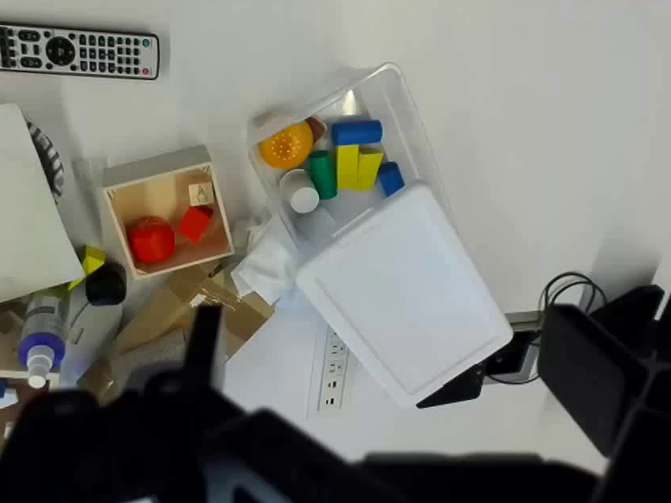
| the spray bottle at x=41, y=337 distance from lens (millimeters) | 619 |
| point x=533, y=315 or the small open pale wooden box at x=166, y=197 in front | small open pale wooden box at x=166, y=197 |
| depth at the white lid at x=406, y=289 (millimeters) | 749 |
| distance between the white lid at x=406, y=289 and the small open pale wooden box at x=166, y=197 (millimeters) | 325 |
